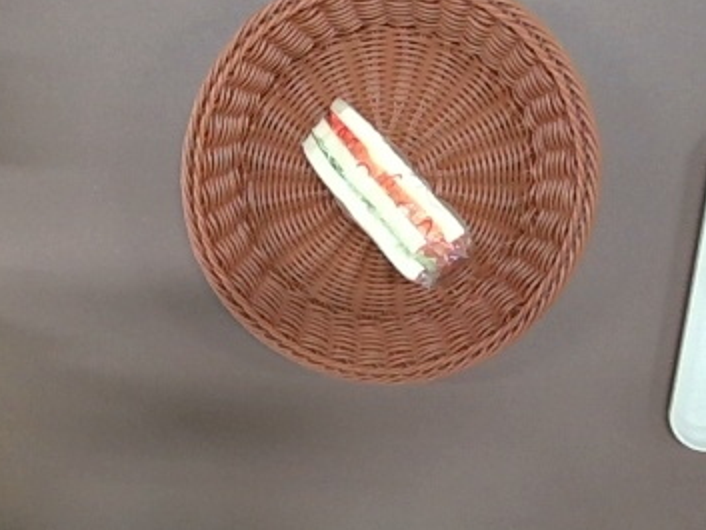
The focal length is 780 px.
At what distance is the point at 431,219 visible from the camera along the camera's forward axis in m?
0.49

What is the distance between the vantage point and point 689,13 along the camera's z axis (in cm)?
57.8

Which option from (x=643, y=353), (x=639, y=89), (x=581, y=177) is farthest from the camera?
(x=643, y=353)

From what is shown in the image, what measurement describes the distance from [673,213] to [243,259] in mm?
330

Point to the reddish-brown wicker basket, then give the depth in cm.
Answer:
(275, 305), 59.0 cm

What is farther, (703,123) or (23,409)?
(23,409)

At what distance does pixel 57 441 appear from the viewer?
0.65 meters

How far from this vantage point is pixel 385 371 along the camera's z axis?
58.0 centimetres

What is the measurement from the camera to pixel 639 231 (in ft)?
2.00

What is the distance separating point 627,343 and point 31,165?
0.49 meters

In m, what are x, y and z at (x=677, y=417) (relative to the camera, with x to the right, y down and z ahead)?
(0.264, 0.125, 0.635)

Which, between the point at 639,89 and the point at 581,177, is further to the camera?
the point at 639,89

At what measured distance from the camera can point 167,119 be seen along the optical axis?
0.60 metres

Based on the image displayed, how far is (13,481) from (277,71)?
419 mm

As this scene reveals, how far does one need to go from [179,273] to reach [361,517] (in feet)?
0.86

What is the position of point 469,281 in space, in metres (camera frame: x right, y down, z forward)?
(0.089, 0.013, 0.604)

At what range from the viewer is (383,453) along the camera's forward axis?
25.53 inches

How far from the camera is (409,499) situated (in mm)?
657
